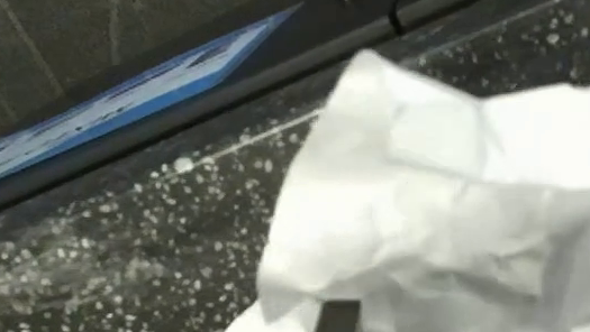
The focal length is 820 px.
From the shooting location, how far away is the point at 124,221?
0.214 metres

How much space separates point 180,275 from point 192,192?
0.94 inches

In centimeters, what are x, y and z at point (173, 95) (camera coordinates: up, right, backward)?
(3.5, -6.0, -43.5)

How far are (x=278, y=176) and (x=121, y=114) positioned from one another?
27.9 cm

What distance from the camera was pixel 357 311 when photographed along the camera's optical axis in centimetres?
14.7

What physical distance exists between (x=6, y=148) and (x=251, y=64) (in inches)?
10.21

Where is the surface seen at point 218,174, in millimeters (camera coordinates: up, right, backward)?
(-2, -18, -205)

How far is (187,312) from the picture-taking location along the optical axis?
220 millimetres

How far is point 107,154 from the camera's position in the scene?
1.348 feet

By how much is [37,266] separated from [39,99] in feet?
3.234

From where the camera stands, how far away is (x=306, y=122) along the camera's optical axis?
0.196 metres

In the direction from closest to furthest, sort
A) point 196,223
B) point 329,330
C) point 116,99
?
1. point 329,330
2. point 196,223
3. point 116,99

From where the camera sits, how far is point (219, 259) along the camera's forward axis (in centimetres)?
21.3

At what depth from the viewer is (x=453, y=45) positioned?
184 millimetres

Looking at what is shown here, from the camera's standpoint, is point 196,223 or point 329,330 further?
point 196,223

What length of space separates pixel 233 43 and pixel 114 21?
1.934 ft

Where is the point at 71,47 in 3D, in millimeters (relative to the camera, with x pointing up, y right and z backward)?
(150, -280, -1131)

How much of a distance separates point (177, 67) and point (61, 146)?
0.129 meters

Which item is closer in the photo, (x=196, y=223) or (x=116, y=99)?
(x=196, y=223)

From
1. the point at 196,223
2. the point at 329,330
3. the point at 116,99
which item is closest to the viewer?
the point at 329,330

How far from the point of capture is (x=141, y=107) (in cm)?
45.4

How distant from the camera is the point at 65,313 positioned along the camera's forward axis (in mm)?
227
